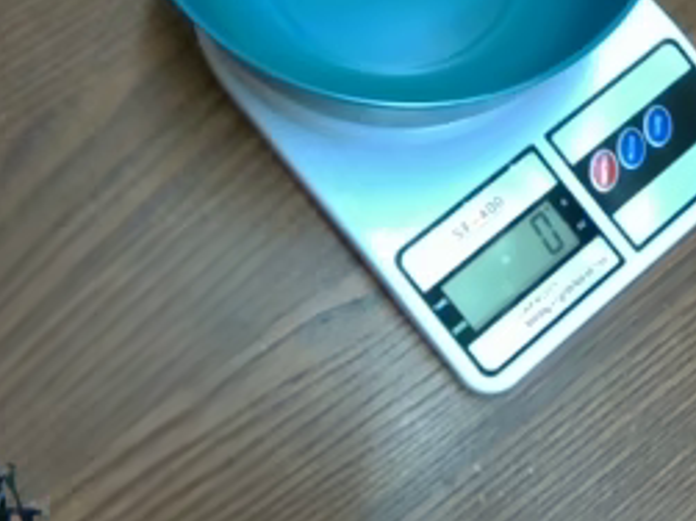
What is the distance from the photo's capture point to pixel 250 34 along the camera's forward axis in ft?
0.992

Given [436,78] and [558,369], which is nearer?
[436,78]

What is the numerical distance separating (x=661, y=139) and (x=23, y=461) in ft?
0.836

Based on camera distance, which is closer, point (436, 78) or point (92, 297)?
point (436, 78)

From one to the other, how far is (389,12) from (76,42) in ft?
0.410

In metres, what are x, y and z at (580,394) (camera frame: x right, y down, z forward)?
(0.087, 0.050, 0.330)

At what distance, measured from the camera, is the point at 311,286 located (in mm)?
337

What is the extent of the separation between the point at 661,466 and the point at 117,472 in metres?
0.193

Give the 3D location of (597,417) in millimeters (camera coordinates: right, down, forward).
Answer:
(92, 58, 328)

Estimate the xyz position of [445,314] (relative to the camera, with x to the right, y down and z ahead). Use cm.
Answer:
(3.5, 1.9, 31.7)

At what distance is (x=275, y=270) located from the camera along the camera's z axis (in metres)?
0.339

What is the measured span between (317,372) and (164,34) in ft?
0.474

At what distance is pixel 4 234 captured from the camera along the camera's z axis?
341 mm

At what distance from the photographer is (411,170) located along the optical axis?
0.322 meters

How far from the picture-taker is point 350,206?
1.048 ft

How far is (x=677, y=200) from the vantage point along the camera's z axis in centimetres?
32.8

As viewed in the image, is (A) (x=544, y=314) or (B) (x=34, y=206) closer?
(A) (x=544, y=314)

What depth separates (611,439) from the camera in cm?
32.7

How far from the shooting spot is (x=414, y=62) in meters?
0.316

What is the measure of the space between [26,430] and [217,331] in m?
0.072

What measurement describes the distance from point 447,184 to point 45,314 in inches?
5.91
